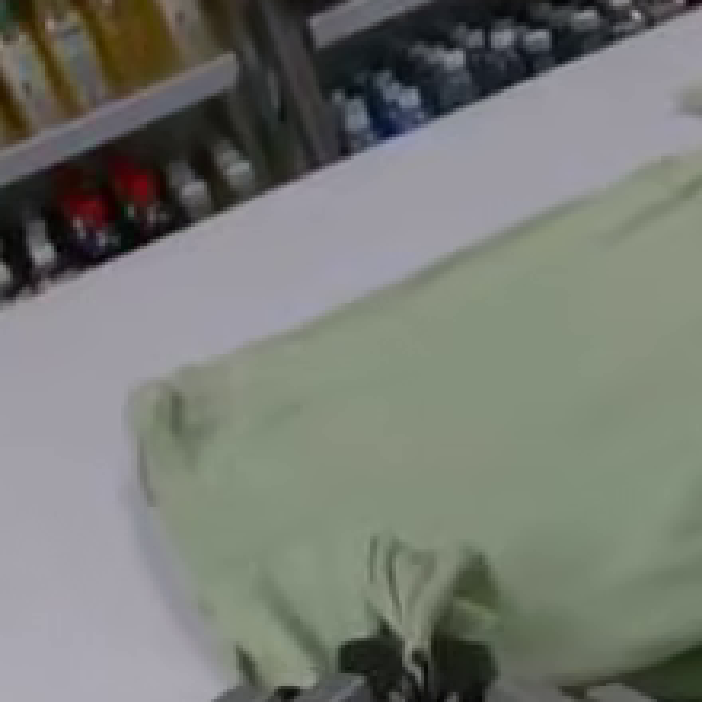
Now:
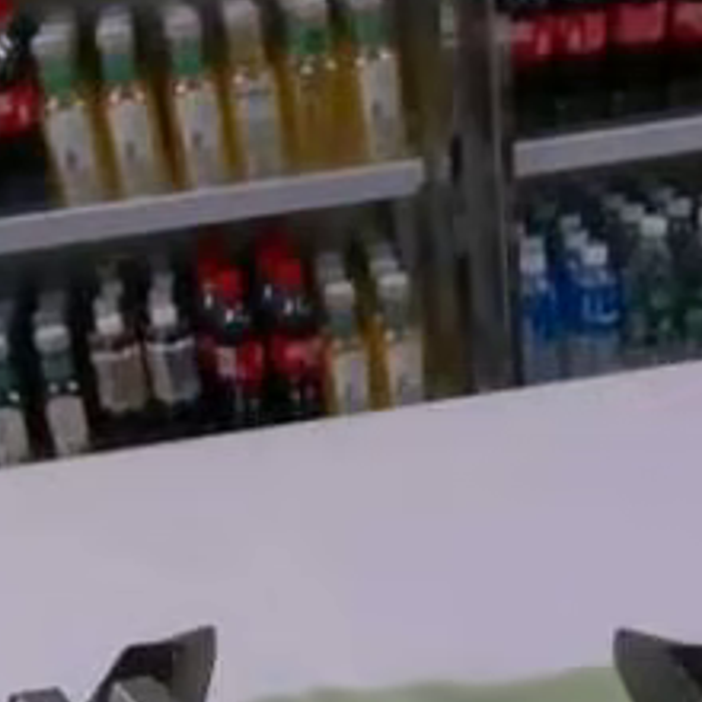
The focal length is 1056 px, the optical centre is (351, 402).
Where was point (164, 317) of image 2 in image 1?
[44, 256]
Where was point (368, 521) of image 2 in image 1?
[203, 283]
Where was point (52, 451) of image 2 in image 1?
out of view
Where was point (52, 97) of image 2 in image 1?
out of view
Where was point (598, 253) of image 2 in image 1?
[412, 98]
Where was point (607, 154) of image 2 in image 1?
[396, 7]
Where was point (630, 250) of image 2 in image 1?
[440, 87]
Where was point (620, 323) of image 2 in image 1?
hidden
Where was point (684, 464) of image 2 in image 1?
[421, 184]
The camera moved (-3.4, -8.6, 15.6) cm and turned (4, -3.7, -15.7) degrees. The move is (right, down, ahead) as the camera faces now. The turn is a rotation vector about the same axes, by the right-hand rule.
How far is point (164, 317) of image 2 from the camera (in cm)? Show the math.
Match in image 1: (44, 256)
Lens distortion: small
With the camera's turn undone = (44, 256) rotated by (-4, 3.7, 15.7) degrees = (158, 265)
Parallax in y = 265 − 317 = -52 px
Pixels from centre = 265 − 402 = -137 px
Depth = (focal length × move down − pixels from centre × move ahead) ÷ parallax = (1056 × (-8.6) − (-137) × 15.6) ÷ (-52) = (-9081.6 − (-2137.2)) ÷ (-52) = -6944.4 ÷ (-52) = 133.5 cm
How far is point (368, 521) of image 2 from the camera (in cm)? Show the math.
Match in image 1: (203, 283)
Lens distortion: small
With the camera's turn undone = (203, 283) rotated by (-4, 3.7, 15.7) degrees = (299, 331)
Parallax in y = 331 − 521 = -190 px
Pixels from centre = 331 − 402 = -71 px
Depth = (focal length × move down − pixels from centre × move ahead) ÷ parallax = (1056 × (-8.6) − (-71) × 15.6) ÷ (-190) = (-9081.6 − (-1107.6)) ÷ (-190) = -7974 ÷ (-190) = 42.0 cm
